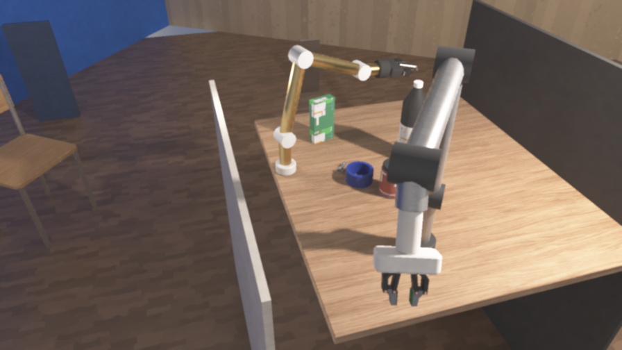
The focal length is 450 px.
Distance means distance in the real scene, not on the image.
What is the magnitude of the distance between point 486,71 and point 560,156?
0.518 meters

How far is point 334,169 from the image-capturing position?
1653mm

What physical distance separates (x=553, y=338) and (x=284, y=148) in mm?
1307

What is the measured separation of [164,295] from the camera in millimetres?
2324

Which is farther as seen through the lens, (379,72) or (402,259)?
(379,72)

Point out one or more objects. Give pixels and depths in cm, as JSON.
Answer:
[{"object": "box", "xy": [321, 119], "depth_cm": 174.9}]

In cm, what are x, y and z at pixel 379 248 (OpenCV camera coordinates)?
(11.8, 12.6, 77.4)

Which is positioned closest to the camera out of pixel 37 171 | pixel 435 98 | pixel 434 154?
pixel 434 154

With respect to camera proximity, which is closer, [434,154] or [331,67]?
[434,154]

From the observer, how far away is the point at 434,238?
130.8cm

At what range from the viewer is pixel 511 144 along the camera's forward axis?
1797 millimetres

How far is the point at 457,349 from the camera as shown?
2070mm

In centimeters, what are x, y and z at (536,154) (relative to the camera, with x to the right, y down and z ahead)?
(85.9, -7.8, 171.2)

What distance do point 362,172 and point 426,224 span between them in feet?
1.400

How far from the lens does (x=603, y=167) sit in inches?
56.34

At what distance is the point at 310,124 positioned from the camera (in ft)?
5.800

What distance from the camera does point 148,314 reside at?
7.317 feet

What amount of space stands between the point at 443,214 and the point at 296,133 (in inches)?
27.98
